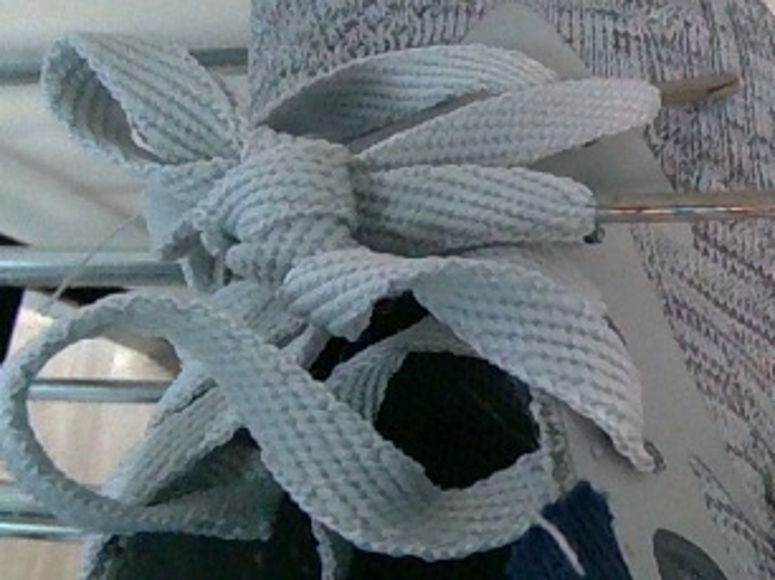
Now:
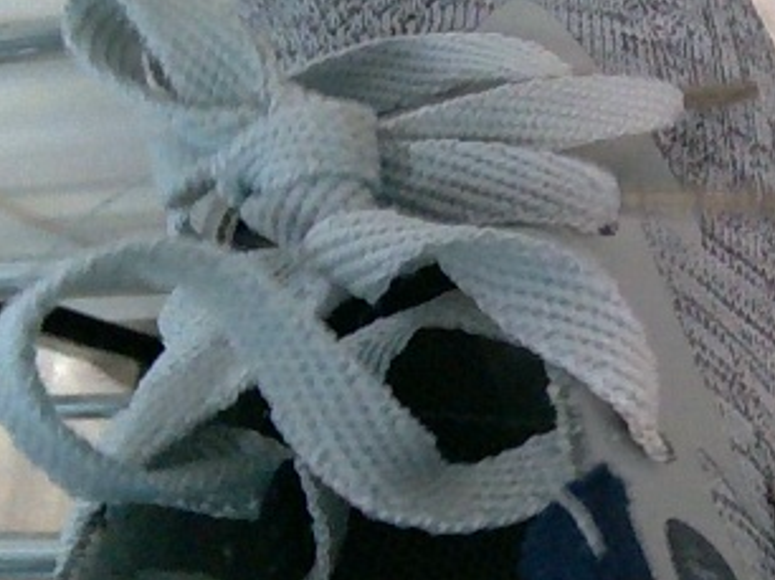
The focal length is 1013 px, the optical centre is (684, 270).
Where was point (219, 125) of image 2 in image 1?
moved
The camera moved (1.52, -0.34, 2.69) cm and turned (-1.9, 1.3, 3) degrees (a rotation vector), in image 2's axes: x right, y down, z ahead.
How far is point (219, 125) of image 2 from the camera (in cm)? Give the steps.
In image 1: it moved, so can't triangulate
Estimated depth ~ 8.0 cm
